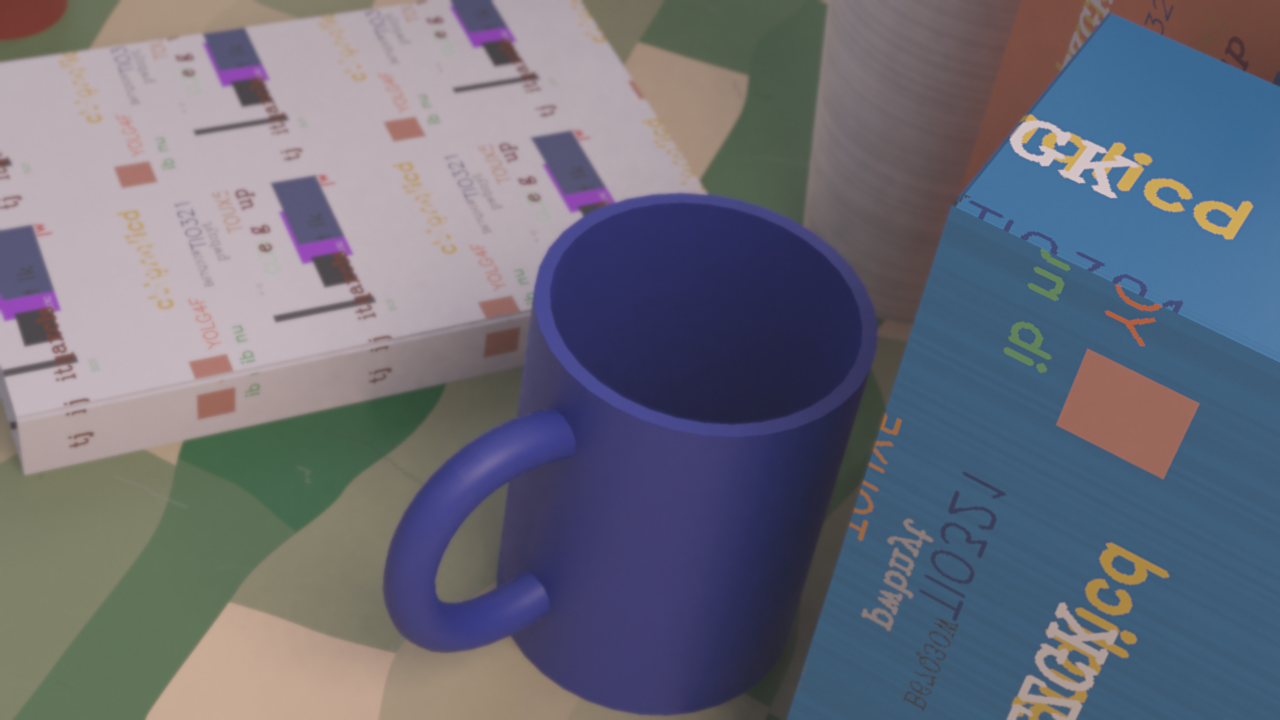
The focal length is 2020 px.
**How far off is the mug located at (x=636, y=496) from whoever took this picture? Measure in mm.**
374

**Estimate the distance between the camera and the book located at (x=296, y=213). Measure in mm.**
487

**Nearer to camera: the spot at (x=465, y=178), or the spot at (x=1052, y=278)?**
spot at (x=1052, y=278)

